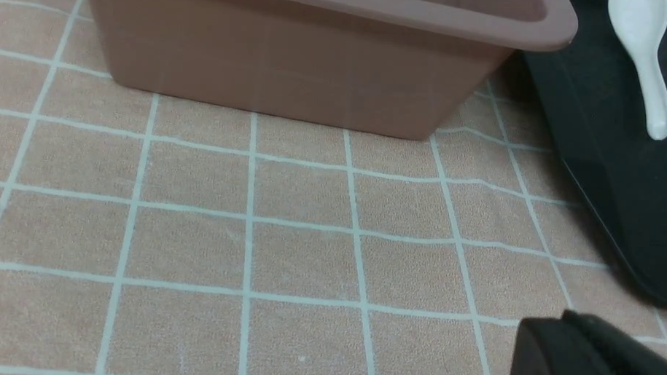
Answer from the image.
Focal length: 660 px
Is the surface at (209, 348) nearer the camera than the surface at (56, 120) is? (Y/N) Y
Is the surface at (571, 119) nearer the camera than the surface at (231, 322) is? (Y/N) N
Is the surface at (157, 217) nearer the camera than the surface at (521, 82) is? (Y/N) Y
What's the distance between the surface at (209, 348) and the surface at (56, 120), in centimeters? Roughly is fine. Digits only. 13
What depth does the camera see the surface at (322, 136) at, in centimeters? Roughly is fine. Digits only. 33
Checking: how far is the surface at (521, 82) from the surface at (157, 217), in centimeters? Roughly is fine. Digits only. 25
